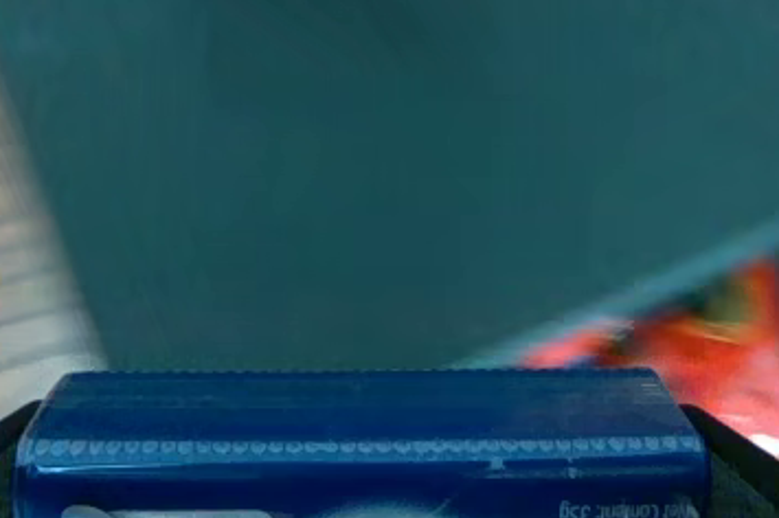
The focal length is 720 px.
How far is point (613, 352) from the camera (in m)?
0.22
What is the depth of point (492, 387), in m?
0.08
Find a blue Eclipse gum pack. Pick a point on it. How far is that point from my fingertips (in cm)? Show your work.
Where the fingertips would meet: pixel (352, 442), depth ≈ 9.5 cm
Blue Eclipse gum pack: pixel (457, 475), depth ≈ 7.1 cm
Ahead = object depth - fingertip depth = 7.1 - 9.5 = -2.4 cm
Right of the fingertips ≈ 1.1 cm
Down from the fingertips ≈ -0.5 cm
Straight-line distance = √(ahead² + right² + down²) = √((-2.4)² + 1.1² + (-0.5)²) = 2.7 cm
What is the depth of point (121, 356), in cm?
17.0
